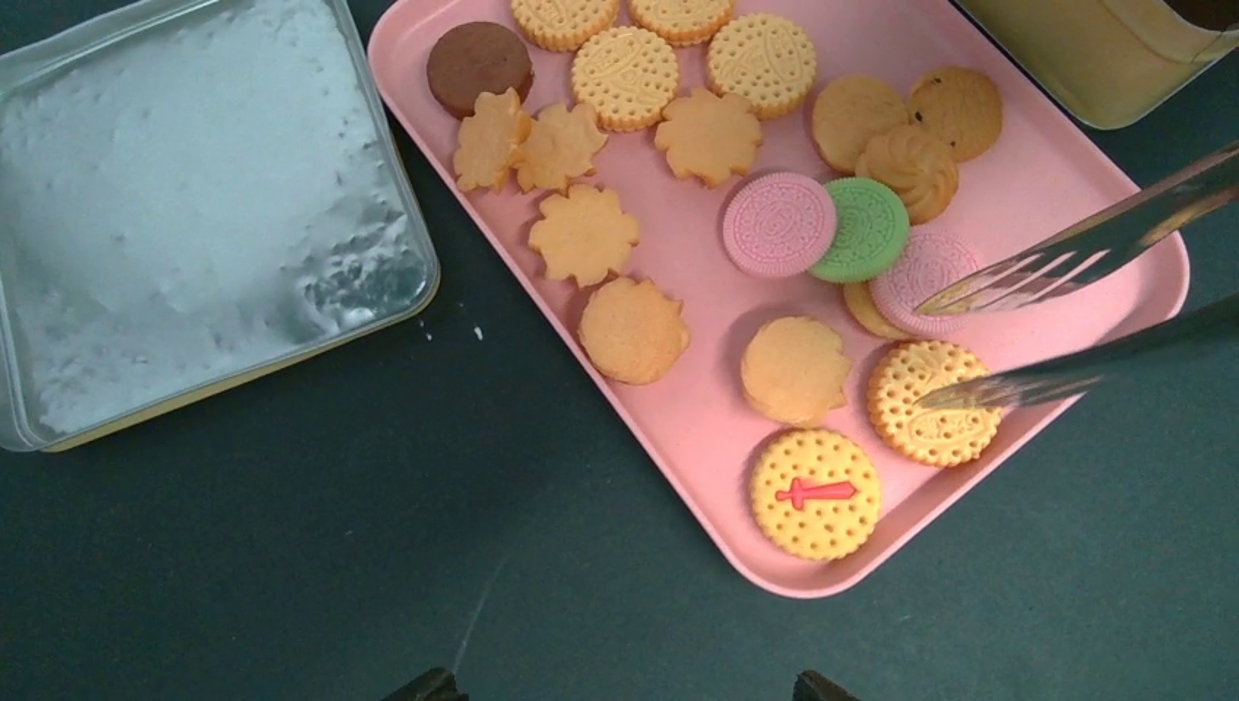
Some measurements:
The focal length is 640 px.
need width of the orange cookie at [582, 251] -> About 3.7 centimeters across.
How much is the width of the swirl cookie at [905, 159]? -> My estimate is 3.9 centimeters.
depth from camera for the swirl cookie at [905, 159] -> The camera is 25.1 centimeters from the swirl cookie at [905, 159].
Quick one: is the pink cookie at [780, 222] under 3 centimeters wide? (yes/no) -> no
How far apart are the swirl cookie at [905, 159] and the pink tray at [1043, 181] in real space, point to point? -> Estimated: 6.4 centimeters.
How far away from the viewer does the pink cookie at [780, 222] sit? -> 25.0 centimeters or so.
